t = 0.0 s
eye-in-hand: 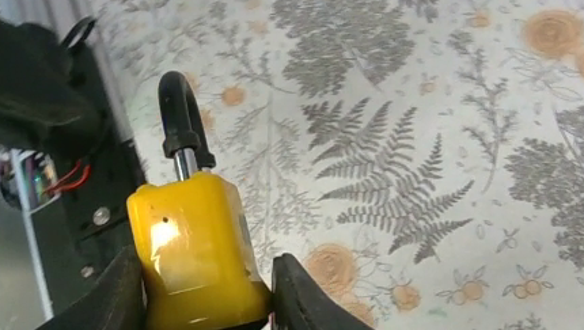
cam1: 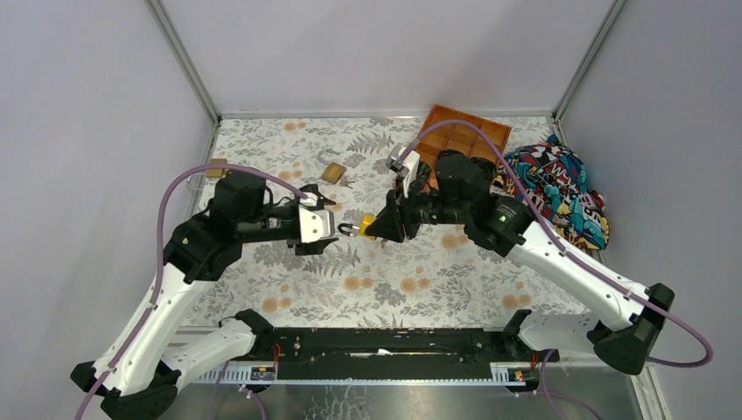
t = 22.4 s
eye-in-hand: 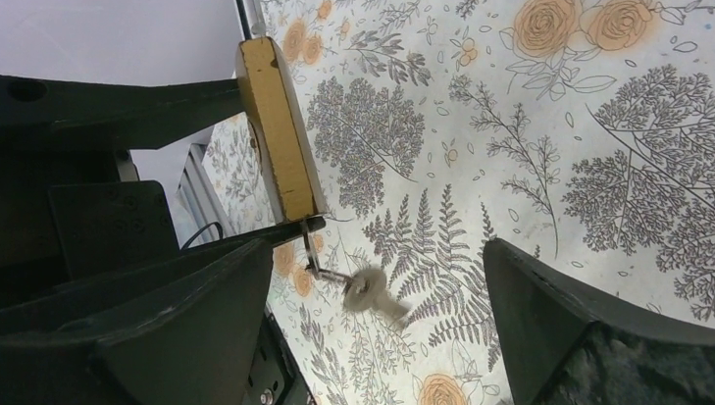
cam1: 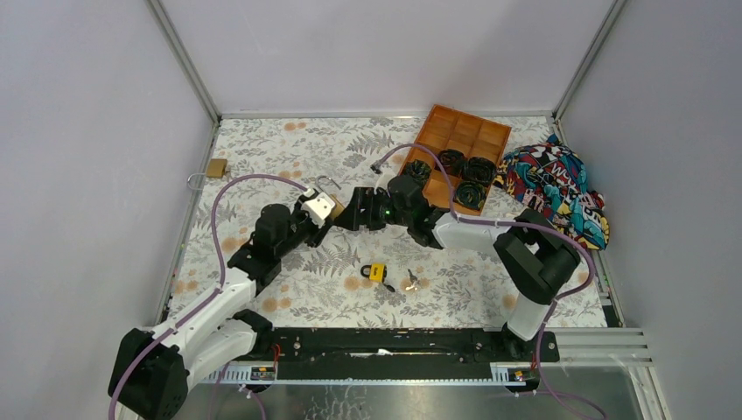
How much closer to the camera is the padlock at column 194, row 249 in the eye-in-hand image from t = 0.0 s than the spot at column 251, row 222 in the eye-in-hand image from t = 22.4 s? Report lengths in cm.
35.6 centimetres

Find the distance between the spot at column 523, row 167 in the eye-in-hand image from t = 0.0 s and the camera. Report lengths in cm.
43.2 centimetres

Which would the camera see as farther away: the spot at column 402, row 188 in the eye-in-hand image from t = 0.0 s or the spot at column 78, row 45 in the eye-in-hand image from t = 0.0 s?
the spot at column 78, row 45 in the eye-in-hand image from t = 0.0 s

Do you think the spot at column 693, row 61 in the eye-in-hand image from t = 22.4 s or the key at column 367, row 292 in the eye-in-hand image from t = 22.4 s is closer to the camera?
the spot at column 693, row 61 in the eye-in-hand image from t = 22.4 s

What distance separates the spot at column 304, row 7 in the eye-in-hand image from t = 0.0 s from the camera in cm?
52.4 centimetres

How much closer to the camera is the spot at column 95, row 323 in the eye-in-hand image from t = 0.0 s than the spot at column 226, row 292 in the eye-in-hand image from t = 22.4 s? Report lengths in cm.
2.0 centimetres

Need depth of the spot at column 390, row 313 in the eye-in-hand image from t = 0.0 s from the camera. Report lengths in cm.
42.0 centimetres

